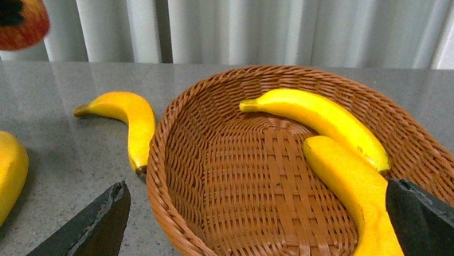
Question: From the camera, how far is the yellow banana located at (311, 109), in centimetres? Return JSON.
Answer: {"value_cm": 38.5}

Question: What is the remaining forward travel for the fingers to reach the red apple, in centimetres? Return JSON.
Answer: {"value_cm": 19.2}

Question: What's the z-distance of the basket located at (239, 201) from the camera, in centimetres? Return JSON.
Answer: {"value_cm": 29.6}

